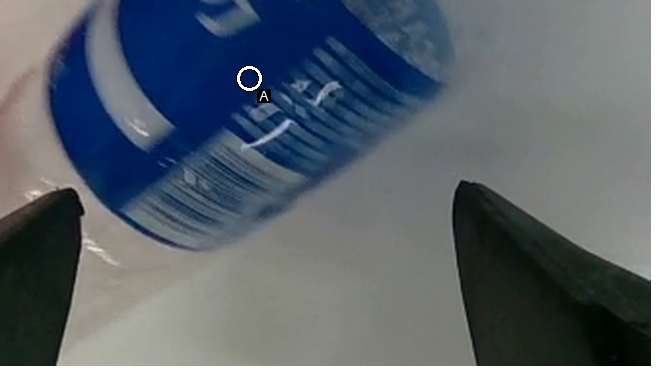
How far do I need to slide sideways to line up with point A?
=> 0.002 m left.
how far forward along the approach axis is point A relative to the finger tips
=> ~0.009 m.
